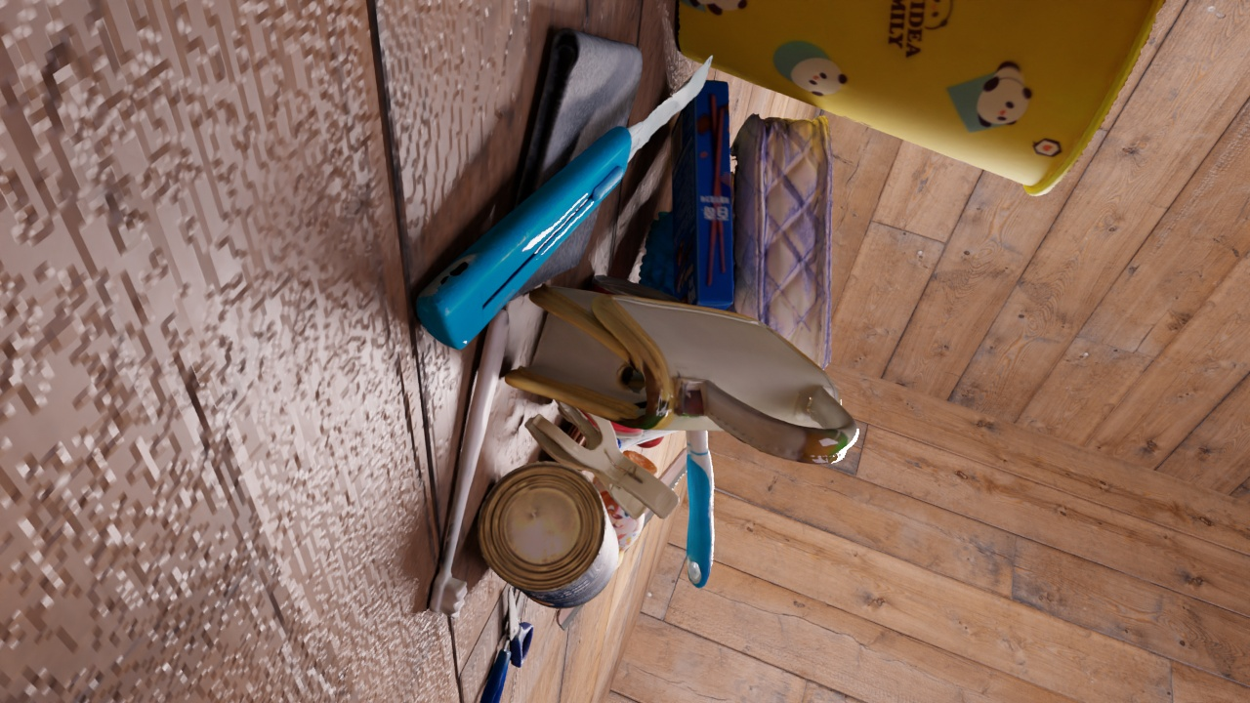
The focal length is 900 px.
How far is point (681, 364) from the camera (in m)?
0.430
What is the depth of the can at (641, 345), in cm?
59.0
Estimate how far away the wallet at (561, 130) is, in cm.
42.5
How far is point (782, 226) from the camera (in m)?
0.615
